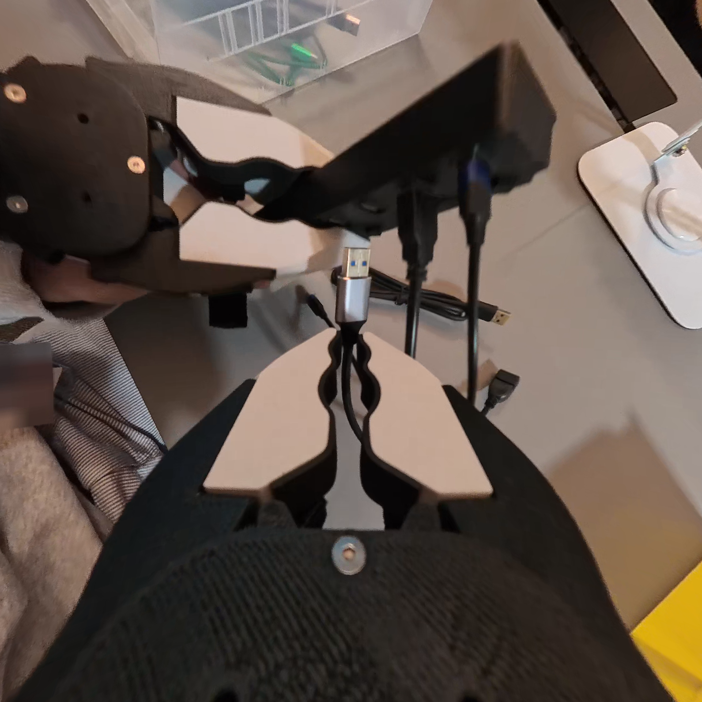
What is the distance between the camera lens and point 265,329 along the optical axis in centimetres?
24.3

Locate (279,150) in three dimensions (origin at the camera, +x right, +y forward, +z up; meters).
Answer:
(-0.034, 0.139, 0.095)

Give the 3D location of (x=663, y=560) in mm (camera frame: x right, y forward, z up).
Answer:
(281, 265, -188)

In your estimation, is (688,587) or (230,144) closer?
(230,144)

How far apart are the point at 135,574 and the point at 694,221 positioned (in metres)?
0.542

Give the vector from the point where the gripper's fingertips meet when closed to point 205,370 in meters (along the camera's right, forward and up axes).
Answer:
(-0.113, 0.083, -0.022)

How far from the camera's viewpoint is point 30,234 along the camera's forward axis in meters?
0.108

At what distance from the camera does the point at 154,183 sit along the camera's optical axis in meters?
0.124

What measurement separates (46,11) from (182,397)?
1.180 feet

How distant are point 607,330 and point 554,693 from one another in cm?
35.7

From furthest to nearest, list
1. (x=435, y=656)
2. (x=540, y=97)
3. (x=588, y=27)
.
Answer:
(x=588, y=27) > (x=540, y=97) > (x=435, y=656)

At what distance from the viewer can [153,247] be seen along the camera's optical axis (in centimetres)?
12.3

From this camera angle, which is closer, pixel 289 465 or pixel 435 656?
pixel 435 656

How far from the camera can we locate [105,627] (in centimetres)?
4.4

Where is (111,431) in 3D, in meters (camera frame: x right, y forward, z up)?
(-0.230, 0.283, -0.077)

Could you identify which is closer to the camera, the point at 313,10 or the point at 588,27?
the point at 313,10

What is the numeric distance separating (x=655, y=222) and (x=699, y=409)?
0.203 meters

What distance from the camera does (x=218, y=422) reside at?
80 millimetres

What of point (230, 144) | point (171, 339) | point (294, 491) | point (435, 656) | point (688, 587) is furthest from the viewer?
point (688, 587)

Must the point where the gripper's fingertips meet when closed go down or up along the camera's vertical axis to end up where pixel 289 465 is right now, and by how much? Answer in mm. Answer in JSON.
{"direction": "down", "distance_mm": 34}

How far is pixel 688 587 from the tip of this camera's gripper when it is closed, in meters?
0.374

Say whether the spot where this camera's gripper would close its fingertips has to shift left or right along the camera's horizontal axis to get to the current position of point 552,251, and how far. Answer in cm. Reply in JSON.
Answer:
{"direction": "right", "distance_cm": 20.9}

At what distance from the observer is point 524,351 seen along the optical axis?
0.280m

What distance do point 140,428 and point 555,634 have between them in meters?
0.368

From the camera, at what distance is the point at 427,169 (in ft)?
0.322

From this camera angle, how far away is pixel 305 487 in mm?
69

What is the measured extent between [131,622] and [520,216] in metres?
0.381
